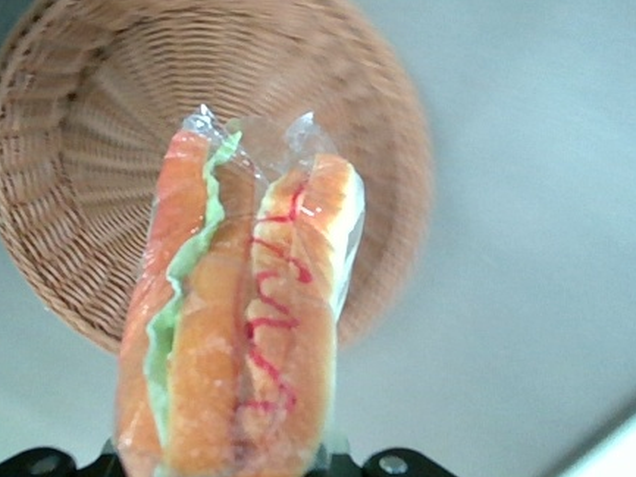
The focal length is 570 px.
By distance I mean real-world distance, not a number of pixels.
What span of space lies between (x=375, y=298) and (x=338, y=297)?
0.854ft

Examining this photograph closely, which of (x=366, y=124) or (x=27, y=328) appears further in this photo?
(x=27, y=328)

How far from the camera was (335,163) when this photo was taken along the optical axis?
149 mm

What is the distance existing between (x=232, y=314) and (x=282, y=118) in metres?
0.281

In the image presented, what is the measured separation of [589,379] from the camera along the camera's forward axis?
1.521ft

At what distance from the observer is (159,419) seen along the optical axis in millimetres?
106

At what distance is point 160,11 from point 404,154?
18.2 cm

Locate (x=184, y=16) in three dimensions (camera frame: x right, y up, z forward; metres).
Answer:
(-0.087, 0.144, 0.359)

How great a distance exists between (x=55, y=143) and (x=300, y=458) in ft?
1.183

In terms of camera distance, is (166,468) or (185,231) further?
(185,231)

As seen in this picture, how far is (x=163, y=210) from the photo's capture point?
0.440ft

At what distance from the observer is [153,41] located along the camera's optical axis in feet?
1.201

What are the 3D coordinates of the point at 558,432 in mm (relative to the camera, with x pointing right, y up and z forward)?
(197, -159, 485)

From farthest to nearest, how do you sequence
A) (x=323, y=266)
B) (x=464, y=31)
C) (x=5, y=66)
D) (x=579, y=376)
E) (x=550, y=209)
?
1. (x=579, y=376)
2. (x=550, y=209)
3. (x=464, y=31)
4. (x=5, y=66)
5. (x=323, y=266)

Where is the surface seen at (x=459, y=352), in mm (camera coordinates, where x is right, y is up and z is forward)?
(110, -90, 461)

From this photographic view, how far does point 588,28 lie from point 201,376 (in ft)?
1.174

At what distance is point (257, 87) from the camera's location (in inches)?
14.73

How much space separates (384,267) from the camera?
0.376m

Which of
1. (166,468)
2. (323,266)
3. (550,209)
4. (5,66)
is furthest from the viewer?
(550,209)

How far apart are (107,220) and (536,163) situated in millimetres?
311

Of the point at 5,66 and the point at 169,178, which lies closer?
the point at 169,178

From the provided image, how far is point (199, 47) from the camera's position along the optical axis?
366 millimetres

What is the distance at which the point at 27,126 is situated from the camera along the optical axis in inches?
14.59
